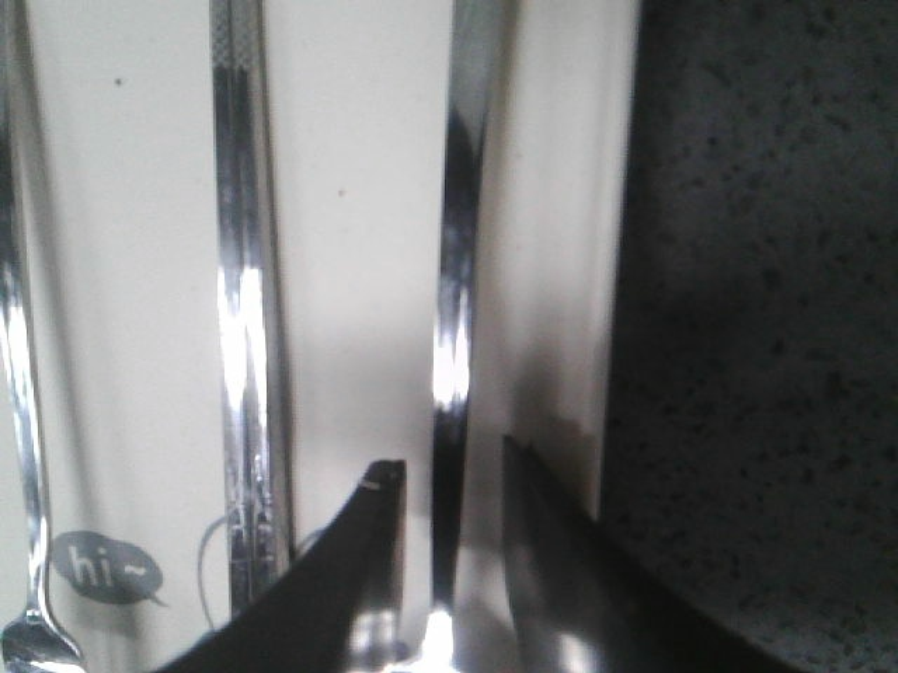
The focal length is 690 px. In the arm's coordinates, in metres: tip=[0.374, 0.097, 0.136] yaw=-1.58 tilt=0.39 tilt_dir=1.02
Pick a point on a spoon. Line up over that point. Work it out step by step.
Spoon: at (35, 644)
Spot straight below the gripper: (488, 475)
Error right in the picture ≈ -0.112 m
Error up in the picture ≈ -0.051 m
Picture right, in the arm's axes = (cos(yaw), sin(yaw)) = (cos(-1.58), sin(-1.58)) = (-0.009, -1.000)
Picture up, in the arm's axes = (-sin(yaw), cos(yaw)) = (1.000, -0.009)
Move = error right * picture right + error up * picture up = -0.112 * (-0.009, -1.000) + (-0.051) * (1.000, -0.009) = (-0.050, 0.112) m
New position = tip + move = (0.374, 0.097) + (-0.050, 0.112) = (0.324, 0.209) m
Length of the move = sqrt((-0.050)^2 + 0.112^2) = 0.123 m
Lined up before the move (within 0.02 m)? 0.123 >= 0.02, so no
